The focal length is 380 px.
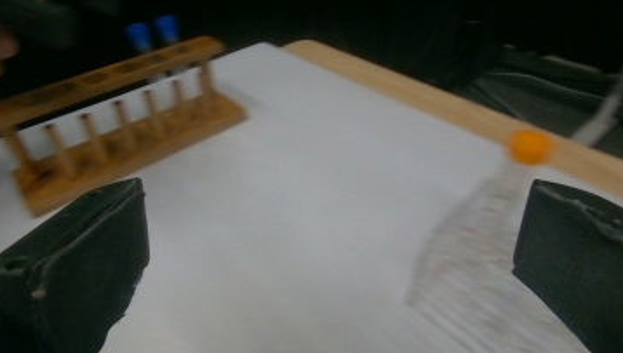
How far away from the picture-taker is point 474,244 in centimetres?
22.5

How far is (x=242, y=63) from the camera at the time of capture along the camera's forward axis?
56.7cm

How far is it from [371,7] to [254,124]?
124.1 centimetres

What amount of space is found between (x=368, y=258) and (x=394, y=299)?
3.9 cm

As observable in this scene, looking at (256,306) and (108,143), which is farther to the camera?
(108,143)

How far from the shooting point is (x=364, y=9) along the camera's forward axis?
150.0cm

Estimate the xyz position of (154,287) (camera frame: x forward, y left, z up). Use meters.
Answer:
(0.278, 0.118, -0.084)

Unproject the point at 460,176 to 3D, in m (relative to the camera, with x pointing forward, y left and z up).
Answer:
(0.376, -0.144, 0.000)

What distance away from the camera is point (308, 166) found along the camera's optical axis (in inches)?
15.25

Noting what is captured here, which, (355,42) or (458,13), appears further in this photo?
(355,42)

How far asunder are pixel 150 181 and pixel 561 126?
166.2 centimetres

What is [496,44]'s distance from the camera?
167.9 centimetres

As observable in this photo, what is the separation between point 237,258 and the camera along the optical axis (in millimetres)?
300

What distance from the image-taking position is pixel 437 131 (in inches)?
17.04

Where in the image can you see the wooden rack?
(113, 127)

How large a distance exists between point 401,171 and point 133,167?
270mm

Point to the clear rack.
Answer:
[481, 242]

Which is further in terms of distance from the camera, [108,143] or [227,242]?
[108,143]

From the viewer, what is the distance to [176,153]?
40.1 centimetres
